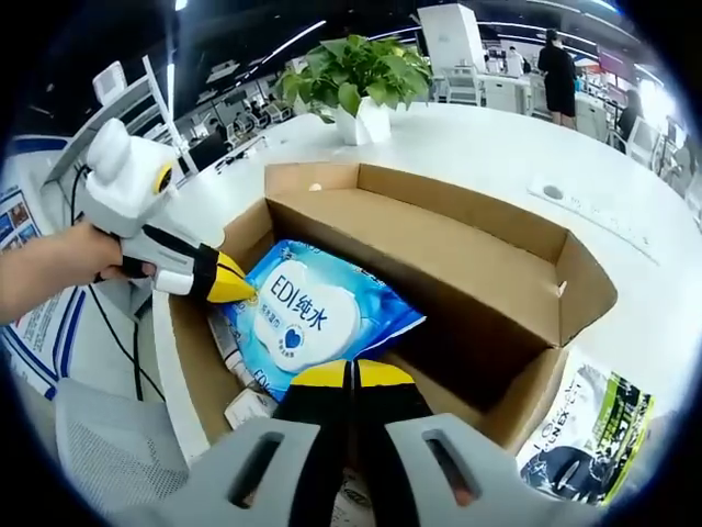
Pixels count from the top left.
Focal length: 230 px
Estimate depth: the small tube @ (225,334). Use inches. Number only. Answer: 7.9
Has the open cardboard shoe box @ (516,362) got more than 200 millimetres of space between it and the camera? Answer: No.
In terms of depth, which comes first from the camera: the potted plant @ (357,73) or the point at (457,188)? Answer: point at (457,188)
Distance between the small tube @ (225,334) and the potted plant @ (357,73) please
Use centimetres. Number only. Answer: 52.7
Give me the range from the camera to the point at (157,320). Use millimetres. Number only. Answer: 297
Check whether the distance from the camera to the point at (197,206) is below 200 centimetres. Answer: Yes.
